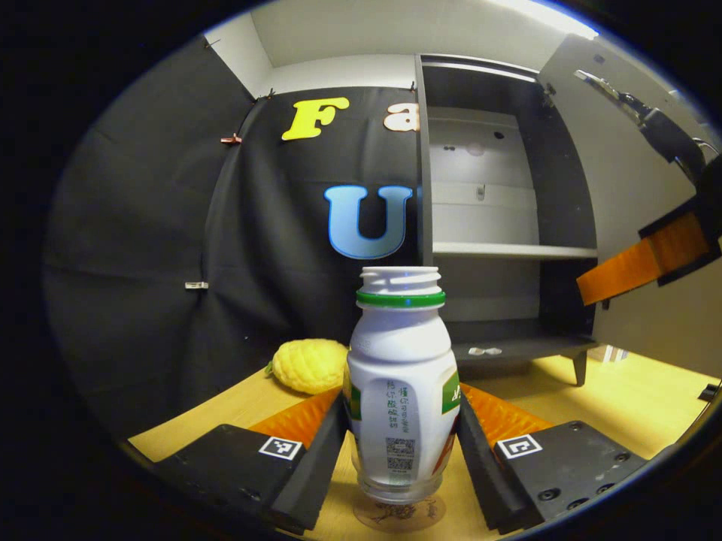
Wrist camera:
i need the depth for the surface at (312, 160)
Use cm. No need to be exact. 87
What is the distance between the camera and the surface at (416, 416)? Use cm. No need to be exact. 8
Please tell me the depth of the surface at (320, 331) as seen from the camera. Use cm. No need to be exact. 85
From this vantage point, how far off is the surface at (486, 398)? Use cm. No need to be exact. 10
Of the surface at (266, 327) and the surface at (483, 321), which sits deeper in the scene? surface at (266, 327)
